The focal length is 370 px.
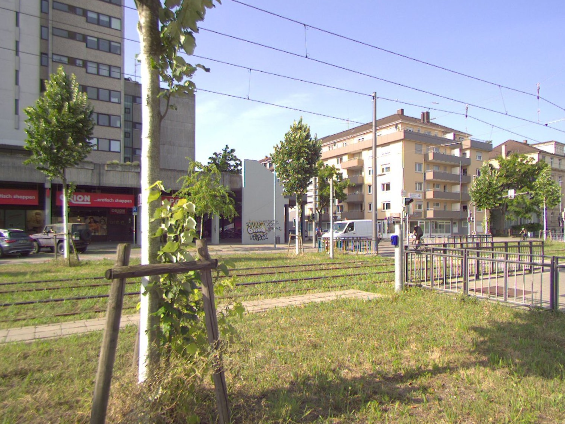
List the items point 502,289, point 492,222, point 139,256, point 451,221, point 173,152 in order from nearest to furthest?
1. point 139,256
2. point 502,289
3. point 173,152
4. point 451,221
5. point 492,222

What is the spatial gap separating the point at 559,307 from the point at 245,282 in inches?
238

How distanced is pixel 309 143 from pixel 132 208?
16548 millimetres

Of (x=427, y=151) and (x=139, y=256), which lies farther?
(x=427, y=151)

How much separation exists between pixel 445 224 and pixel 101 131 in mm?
51554

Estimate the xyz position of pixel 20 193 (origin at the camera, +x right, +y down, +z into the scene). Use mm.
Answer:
(-20225, -1352, 27950)

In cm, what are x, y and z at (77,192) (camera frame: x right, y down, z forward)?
(-1699, -153, 3005)

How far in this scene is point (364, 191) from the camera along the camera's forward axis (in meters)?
60.4

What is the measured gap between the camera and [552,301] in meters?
6.33

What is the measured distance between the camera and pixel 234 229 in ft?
174

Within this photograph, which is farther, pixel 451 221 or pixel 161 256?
pixel 451 221

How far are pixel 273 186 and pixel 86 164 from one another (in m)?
15.3

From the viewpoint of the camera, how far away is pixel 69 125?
13.0 metres

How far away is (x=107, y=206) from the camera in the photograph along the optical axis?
119ft

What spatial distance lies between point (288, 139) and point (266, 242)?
18.3 metres

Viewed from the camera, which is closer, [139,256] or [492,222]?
[139,256]

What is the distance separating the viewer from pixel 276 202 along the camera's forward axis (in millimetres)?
39209

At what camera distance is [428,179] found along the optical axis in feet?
190

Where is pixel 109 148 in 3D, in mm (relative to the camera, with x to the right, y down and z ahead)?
(-19938, -6963, 42031)

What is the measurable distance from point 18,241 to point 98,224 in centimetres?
1505

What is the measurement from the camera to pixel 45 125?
12571mm

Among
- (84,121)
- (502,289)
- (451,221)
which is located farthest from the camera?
(451,221)

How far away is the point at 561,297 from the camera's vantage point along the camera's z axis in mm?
7378
